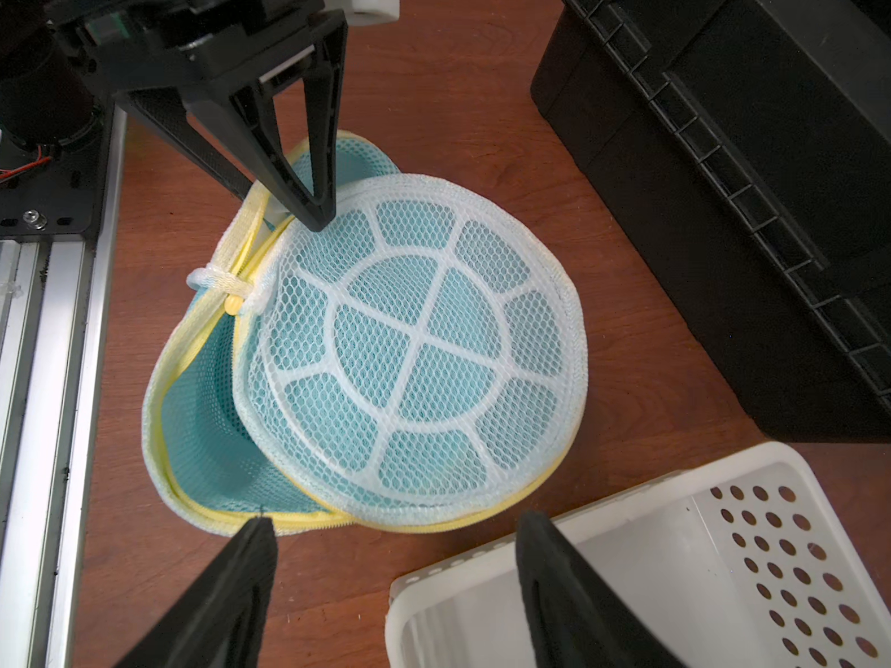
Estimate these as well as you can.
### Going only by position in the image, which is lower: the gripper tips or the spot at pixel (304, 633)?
the spot at pixel (304, 633)

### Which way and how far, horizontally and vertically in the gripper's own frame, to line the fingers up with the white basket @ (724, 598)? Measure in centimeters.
right 22.8; down 19.4

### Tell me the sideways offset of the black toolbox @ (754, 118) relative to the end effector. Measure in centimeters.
right 23.1

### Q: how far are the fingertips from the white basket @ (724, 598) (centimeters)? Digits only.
31.5

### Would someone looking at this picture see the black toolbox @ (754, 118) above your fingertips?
yes

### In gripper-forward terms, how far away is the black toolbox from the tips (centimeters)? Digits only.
21.7

